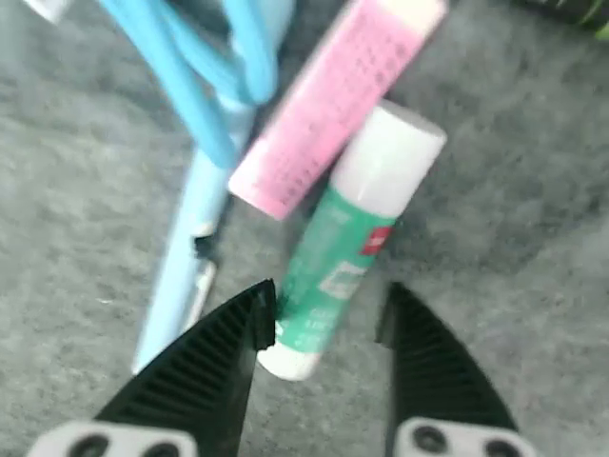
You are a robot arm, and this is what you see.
(1) Nearer to camera: the glue stick seen at (366, 200), or the pen seen at (181, 257)?
Solution: the glue stick
(2) How much distance separates the camera from the spot at (540, 281), in centimetres?
Solution: approximately 14.0 cm
(3) Of the two, the spot at (172, 287) and the spot at (206, 364), which is closest to the camera?
Solution: the spot at (206, 364)
(4) Estimate how far from the lens the spot at (86, 100) is. In centimetres, please.
Solution: approximately 12.3 cm
(5) Checking: how far is the glue stick seen at (366, 200) from the pen seen at (181, 257), in centimetres?
Solution: approximately 6.4 cm
(6) The spot at (289, 286): how much farther than the spot at (444, 91), in centimetres?
Solution: approximately 2.3 cm
